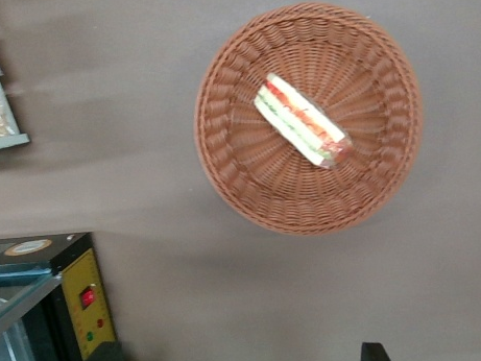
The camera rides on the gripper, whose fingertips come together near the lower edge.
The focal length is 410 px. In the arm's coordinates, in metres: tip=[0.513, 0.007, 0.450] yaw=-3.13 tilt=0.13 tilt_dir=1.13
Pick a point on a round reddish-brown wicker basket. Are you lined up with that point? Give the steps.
Round reddish-brown wicker basket: pixel (242, 172)
Going straight down, the gripper lands at: (281, 170)
Offset right in the image: about -0.056 m
Offset up in the image: about -0.001 m
Image right, in the arm's axes = (cos(yaw), sin(yaw)) = (cos(-3.13), sin(-3.13)) = (-1.000, -0.012)
Image up, in the arm's axes = (-sin(yaw), cos(yaw)) = (0.012, -1.000)
Move = offset right * image right + offset up * image up = -0.056 * (-1.000, -0.012) + (-0.001) * (0.012, -1.000) = (0.056, 0.002) m
Target = tip + move = (0.513, 0.007) + (0.056, 0.002) = (0.569, 0.009) m
Distance to move = sqrt(0.056^2 + 0.002^2) = 0.056 m
Lined up (within 0.02 m)? 0.056 >= 0.02, so no
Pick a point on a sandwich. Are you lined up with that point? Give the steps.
Sandwich: pixel (298, 122)
Going straight down, the gripper lands at: (281, 170)
Offset right in the image: about 0.024 m
Offset up in the image: about 0.073 m
Image right, in the arm's axes = (cos(yaw), sin(yaw)) = (cos(-3.13), sin(-3.13)) = (-1.000, -0.012)
Image up, in the arm's axes = (-sin(yaw), cos(yaw)) = (0.012, -1.000)
Move = offset right * image right + offset up * image up = 0.024 * (-1.000, -0.012) + 0.073 * (0.012, -1.000) = (-0.023, -0.073) m
Target = tip + move = (0.513, 0.007) + (-0.023, -0.073) = (0.490, -0.066) m
Distance to move = sqrt((-0.023)^2 + (-0.073)^2) = 0.077 m
Lined up (within 0.02 m)? 0.077 >= 0.02, so no
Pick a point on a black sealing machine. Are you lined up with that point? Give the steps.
Black sealing machine: pixel (11, 319)
Going straight down, the gripper lands at: (281, 170)
Offset right in the image: about -0.293 m
Offset up in the image: about -0.132 m
Image right, in the arm's axes = (cos(yaw), sin(yaw)) = (cos(-3.13), sin(-3.13)) = (-1.000, -0.012)
Image up, in the arm's axes = (-sin(yaw), cos(yaw)) = (0.012, -1.000)
Move = offset right * image right + offset up * image up = -0.293 * (-1.000, -0.012) + (-0.132) * (0.012, -1.000) = (0.291, 0.136) m
Target = tip + move = (0.513, 0.007) + (0.291, 0.136) = (0.804, 0.143) m
Distance to move = sqrt(0.291^2 + 0.136^2) = 0.321 m
Lined up (within 0.02 m)? 0.321 >= 0.02, so no
